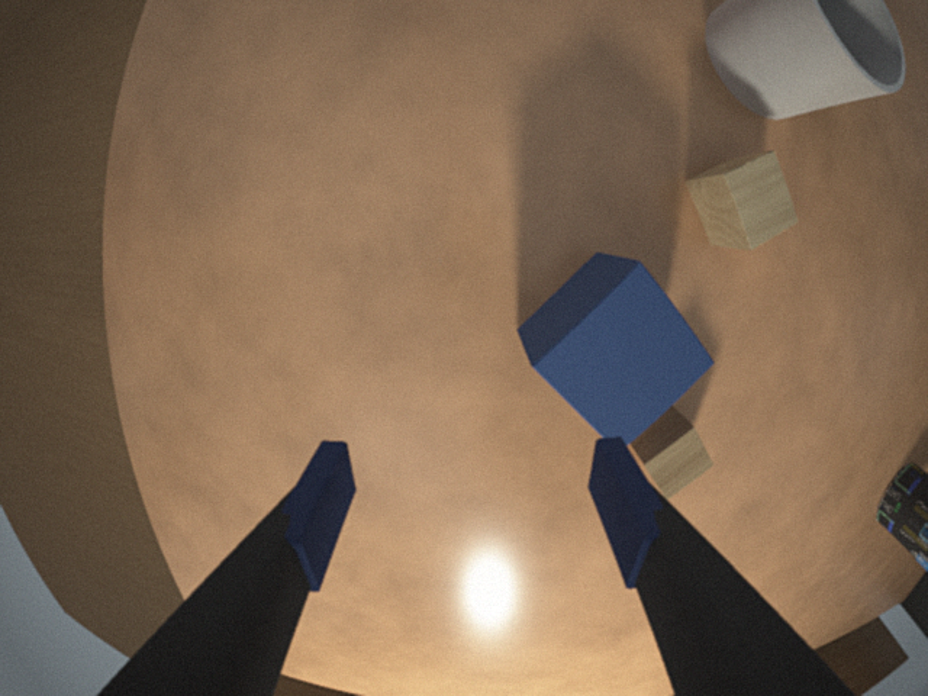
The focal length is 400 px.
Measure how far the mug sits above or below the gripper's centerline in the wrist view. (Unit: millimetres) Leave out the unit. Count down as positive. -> -133
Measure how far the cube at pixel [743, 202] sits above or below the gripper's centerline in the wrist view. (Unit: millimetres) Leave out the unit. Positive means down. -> -68
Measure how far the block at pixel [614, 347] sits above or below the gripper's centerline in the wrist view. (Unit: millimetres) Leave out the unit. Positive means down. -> -10
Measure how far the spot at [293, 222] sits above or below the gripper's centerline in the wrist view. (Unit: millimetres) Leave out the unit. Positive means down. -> -54
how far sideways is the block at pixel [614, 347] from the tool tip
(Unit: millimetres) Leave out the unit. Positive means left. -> -50
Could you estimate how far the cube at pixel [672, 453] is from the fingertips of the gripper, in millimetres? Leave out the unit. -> 131
